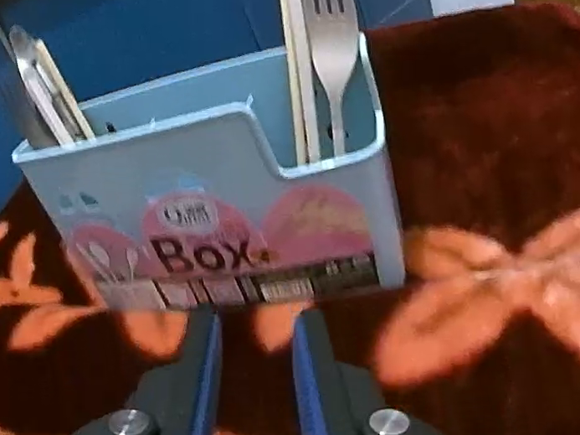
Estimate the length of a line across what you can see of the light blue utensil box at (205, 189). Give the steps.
Real size ≈ 12.8 cm
Edges: (187, 71), (224, 304)
Size in the image = √((224 − 187)² + (304 − 71)²) = 236 px
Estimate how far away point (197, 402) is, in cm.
8.5
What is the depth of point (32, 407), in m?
0.259
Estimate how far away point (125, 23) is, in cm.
83.2
